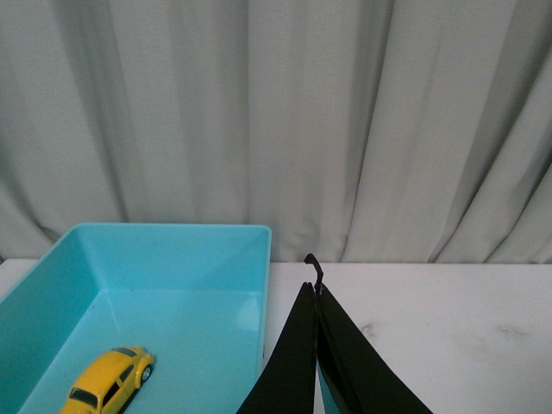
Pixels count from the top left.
camera range gap the surface at (203, 328) over the yellow beetle toy located at (108, 381) - 0.108 metres.
spatial distance the surface at (480, 359) to the yellow beetle toy located at (108, 381) - 0.387 metres.
the surface at (548, 101) → the surface at (320, 111) length - 0.241 metres.
distance from camera to the surface at (424, 76) - 0.339 metres.
